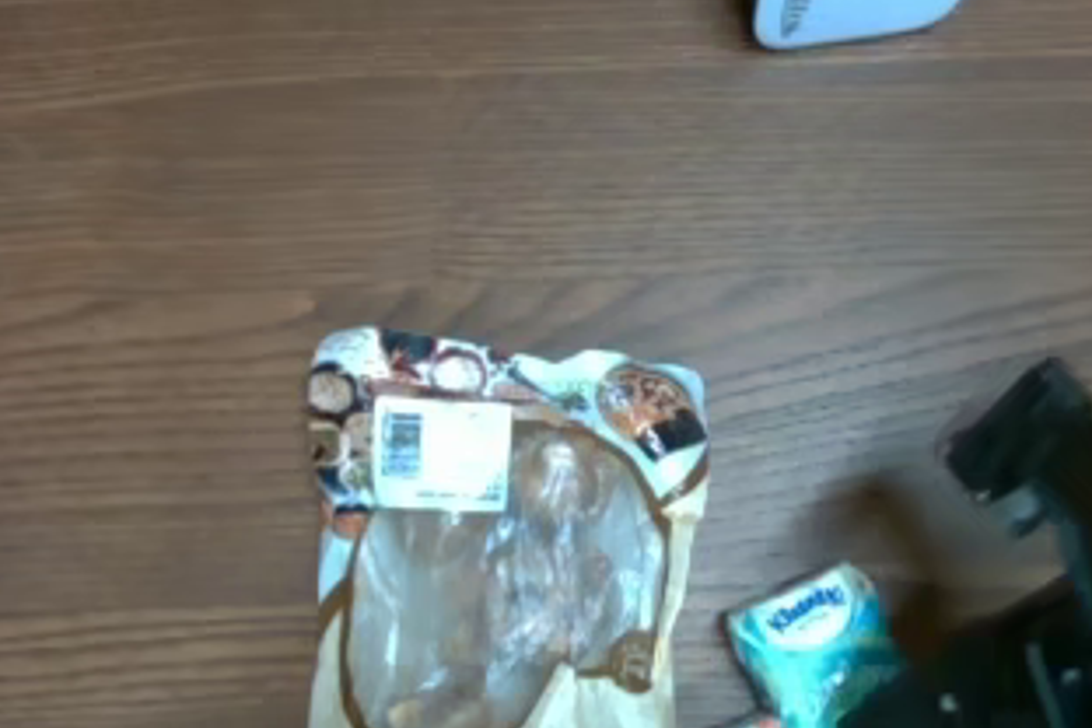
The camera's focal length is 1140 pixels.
the white barcode sticker at x=439, y=435 measured width	5 centimeters
